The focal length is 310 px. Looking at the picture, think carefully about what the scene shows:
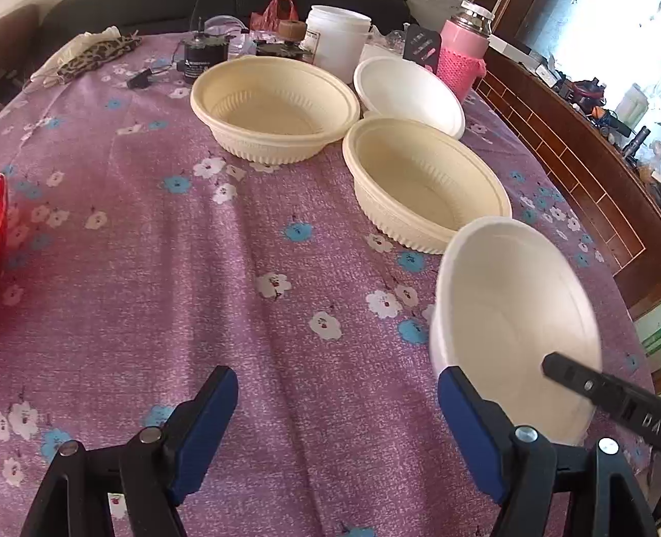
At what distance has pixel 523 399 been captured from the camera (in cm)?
16.4

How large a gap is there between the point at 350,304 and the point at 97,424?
0.166m

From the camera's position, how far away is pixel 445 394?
0.335ft

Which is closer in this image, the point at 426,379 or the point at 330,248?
the point at 426,379

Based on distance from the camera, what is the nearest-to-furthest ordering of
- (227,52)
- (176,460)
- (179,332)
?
(176,460)
(179,332)
(227,52)

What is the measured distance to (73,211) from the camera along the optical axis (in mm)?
180

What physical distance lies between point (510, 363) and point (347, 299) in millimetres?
120

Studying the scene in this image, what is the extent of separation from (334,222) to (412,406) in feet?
0.446

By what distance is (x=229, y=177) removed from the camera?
0.738 ft

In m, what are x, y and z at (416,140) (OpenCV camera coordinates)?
(0.080, -0.121, 0.269)

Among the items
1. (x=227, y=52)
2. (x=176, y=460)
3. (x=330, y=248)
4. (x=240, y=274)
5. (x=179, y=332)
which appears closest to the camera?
(x=176, y=460)

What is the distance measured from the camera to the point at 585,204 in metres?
0.724

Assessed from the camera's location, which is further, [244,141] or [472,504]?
[244,141]

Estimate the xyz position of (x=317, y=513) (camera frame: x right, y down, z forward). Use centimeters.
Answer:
(-0.7, 12.0, 11.9)

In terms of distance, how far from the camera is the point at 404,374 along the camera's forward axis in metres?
0.174

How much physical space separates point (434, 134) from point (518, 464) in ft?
0.913

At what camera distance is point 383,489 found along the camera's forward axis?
0.132m

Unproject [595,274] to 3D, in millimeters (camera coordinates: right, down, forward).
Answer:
(329, 2, 286)

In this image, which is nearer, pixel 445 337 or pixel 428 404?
pixel 445 337

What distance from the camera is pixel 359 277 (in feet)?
0.675

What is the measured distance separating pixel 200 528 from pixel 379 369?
0.133 m

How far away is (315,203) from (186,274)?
0.355 ft

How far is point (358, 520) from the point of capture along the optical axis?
0.393 ft
